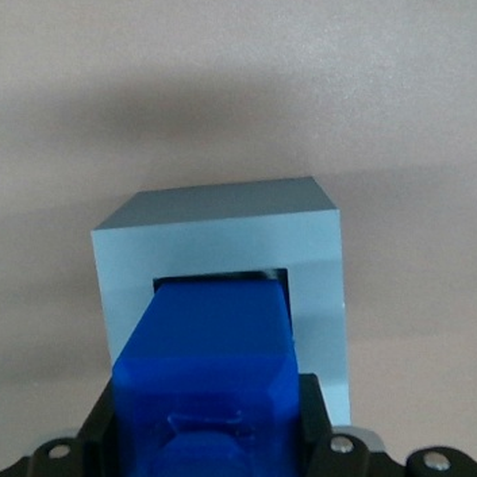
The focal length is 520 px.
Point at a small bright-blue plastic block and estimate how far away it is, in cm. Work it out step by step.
Pixel: (207, 369)
Opposite edges: (116, 408), (297, 402)
Apparent span = √((297 − 116)² + (408 − 402)²) = 181 px
Physical span ≈ 4.4 cm
Distance from the camera = focal length × physical span / apparent span = 520 × 4.4 / 181 = 12.6 cm
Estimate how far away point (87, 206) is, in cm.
26.7
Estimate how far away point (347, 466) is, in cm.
9.8
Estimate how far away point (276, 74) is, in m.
0.253
